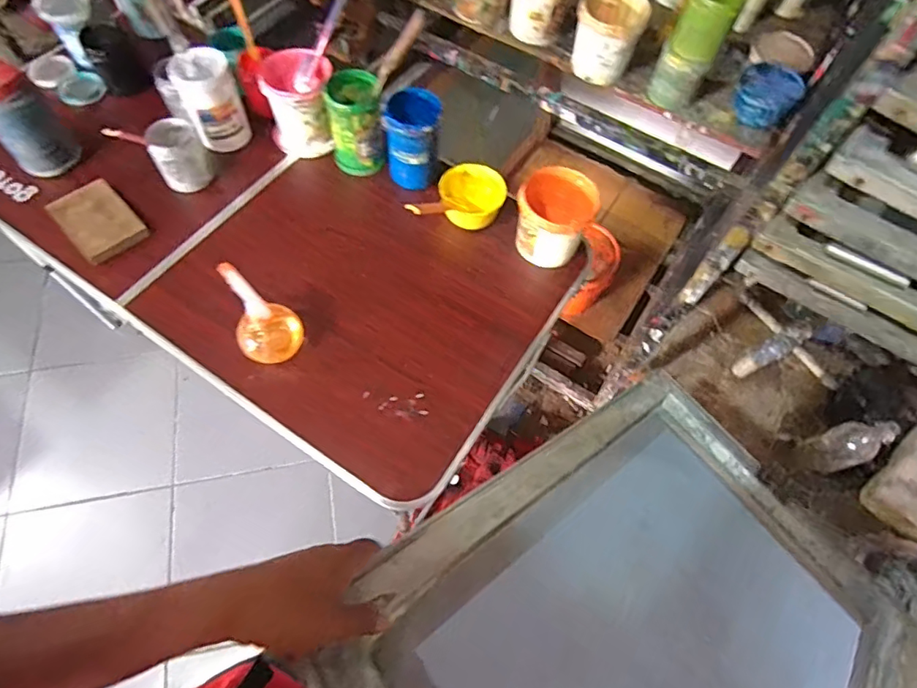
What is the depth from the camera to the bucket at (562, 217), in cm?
88.7
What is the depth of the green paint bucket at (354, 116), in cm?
94.9
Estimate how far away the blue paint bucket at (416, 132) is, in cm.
93.7
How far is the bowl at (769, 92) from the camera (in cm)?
96.6
